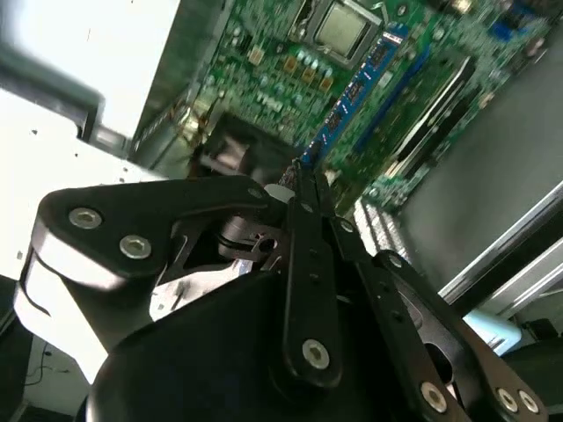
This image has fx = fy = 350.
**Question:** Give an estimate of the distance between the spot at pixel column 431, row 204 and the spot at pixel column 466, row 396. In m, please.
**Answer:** Just about 0.284 metres.

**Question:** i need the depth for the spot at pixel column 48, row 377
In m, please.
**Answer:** Looks like 1.859 metres.

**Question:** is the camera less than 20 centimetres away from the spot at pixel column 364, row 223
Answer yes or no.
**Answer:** no

